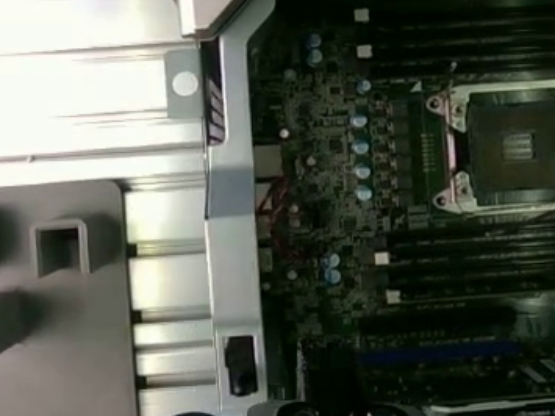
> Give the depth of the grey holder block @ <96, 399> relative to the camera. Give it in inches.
14.8 inches.
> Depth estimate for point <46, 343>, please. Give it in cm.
37.5 centimetres.
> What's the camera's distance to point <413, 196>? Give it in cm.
35.4 centimetres.
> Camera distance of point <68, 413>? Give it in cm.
37.7 centimetres.
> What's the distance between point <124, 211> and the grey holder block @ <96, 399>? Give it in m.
0.112 metres.
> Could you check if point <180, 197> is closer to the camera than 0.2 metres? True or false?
False.
